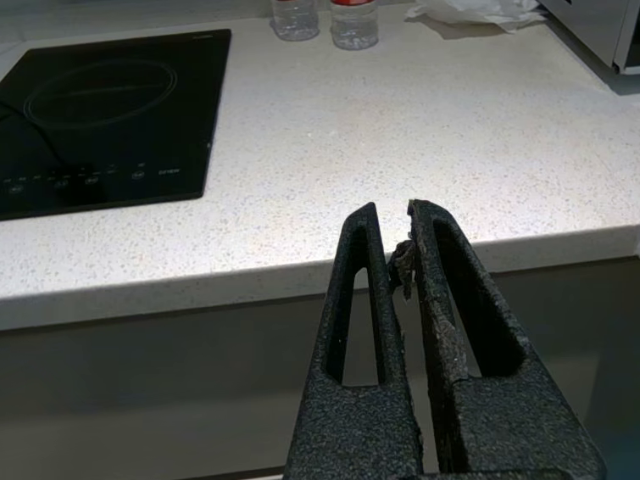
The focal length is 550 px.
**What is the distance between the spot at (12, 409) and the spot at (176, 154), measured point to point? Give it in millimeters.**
312 mm

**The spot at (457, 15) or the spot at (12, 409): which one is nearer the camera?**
The spot at (12, 409)

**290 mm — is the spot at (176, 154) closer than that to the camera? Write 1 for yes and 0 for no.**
0

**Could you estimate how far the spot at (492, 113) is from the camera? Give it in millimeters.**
614 mm

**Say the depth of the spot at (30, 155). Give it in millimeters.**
632 mm

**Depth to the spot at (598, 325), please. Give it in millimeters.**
568 mm

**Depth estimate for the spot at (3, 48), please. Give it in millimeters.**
894 mm

